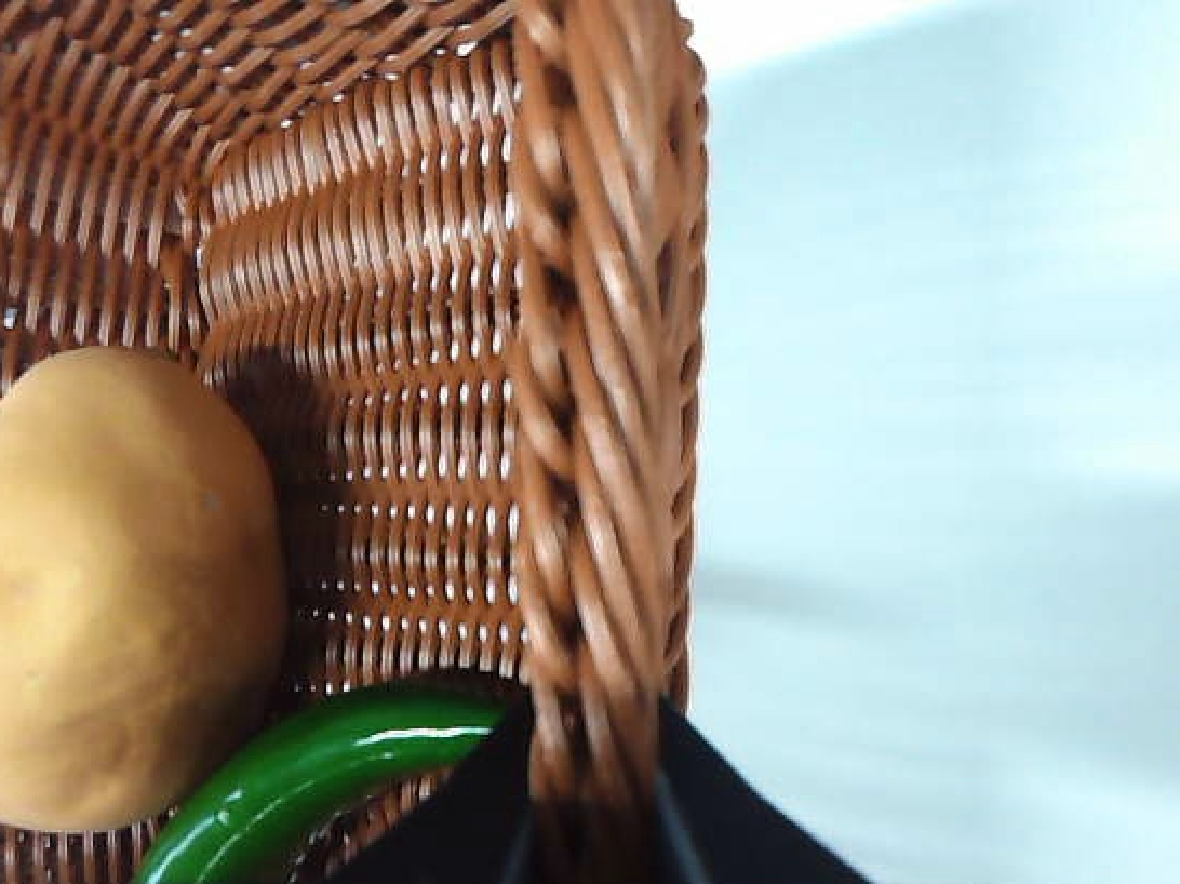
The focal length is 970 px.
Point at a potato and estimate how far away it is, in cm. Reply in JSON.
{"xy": [96, 604], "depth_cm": 16.6}
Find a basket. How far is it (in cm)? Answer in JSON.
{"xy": [409, 221], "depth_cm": 19.6}
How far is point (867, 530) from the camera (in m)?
0.290
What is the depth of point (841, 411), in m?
0.306
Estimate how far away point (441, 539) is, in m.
0.190
